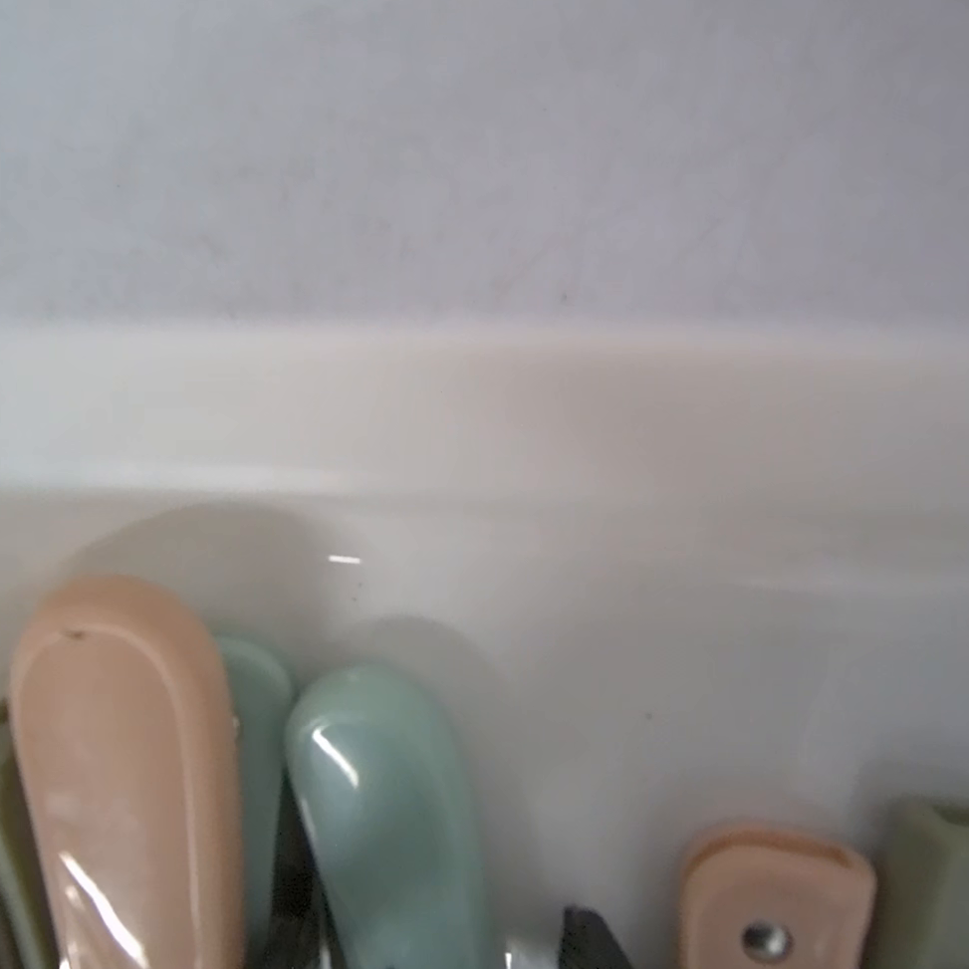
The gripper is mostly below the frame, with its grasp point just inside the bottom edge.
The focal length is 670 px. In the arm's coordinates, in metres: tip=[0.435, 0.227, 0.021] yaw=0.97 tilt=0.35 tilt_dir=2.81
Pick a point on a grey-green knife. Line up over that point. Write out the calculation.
Grey-green knife: pixel (385, 806)
Where the gripper would land: (443, 957)
Error right in the image ~ -0.007 m
Error up in the image ~ 0.024 m
Image right, in the arm's axes = (cos(yaw), sin(yaw)) = (cos(0.97), sin(0.97)) = (0.565, 0.825)
Image up, in the arm's axes = (-sin(yaw), cos(yaw)) = (-0.825, 0.565)
Move = error right * image right + error up * image up = -0.007 * (0.565, 0.825) + 0.024 * (-0.825, 0.565) = (-0.024, 0.008) m
New position = tip + move = (0.435, 0.227) + (-0.024, 0.008) = (0.411, 0.235) m
Length of the move = sqrt((-0.024)**2 + 0.008**2) = 0.025 m
Lined up before the move (within 0.02 m)? 0.025 >= 0.02, so no
